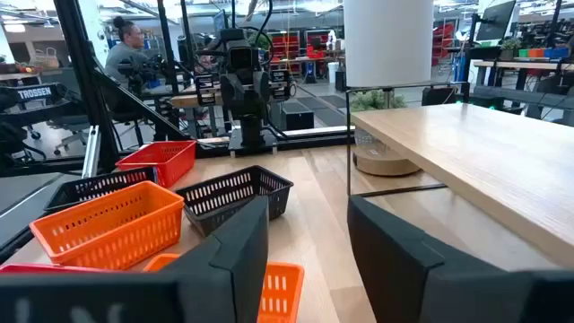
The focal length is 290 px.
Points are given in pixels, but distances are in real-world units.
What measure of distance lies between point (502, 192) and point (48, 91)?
106.9cm

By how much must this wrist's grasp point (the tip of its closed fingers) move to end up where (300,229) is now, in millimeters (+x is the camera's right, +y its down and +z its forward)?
(11, 77, 305)

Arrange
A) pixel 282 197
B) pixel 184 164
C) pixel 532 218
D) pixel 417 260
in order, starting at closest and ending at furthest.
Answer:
pixel 417 260 < pixel 532 218 < pixel 282 197 < pixel 184 164

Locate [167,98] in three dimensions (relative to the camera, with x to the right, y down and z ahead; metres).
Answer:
(-0.832, -0.446, 2.031)

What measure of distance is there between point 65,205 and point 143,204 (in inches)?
5.08

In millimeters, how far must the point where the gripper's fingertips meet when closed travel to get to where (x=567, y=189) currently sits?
193

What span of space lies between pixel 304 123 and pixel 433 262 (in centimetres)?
241.1

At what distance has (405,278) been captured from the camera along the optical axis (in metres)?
0.069

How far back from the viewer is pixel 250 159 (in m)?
0.714

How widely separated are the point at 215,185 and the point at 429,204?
1.150 ft

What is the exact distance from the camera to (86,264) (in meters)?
0.320

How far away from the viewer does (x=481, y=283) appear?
4.7cm

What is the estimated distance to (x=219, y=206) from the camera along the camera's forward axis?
487 millimetres

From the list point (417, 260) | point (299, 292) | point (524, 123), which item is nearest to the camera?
point (417, 260)

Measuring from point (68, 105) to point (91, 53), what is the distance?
29.5cm

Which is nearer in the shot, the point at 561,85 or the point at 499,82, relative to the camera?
the point at 561,85

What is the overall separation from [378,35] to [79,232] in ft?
1.828

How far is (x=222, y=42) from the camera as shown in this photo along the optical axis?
1.896 feet

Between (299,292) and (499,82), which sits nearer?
(299,292)

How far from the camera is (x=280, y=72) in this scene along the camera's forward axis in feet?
1.994

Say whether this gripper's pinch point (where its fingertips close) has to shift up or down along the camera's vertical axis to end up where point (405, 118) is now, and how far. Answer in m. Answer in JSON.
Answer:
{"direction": "up", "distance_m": 0.079}

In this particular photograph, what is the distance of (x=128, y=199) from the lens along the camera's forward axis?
0.442 m

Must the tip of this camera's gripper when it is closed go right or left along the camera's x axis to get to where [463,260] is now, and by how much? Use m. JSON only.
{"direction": "right", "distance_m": 0.027}

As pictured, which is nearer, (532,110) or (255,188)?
(255,188)

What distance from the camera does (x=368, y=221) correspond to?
88 mm

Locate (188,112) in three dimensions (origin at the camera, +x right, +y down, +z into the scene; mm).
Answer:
(-704, -357, 2105)

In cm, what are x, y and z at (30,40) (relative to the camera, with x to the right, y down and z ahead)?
(-281.1, -133.4, 317.6)
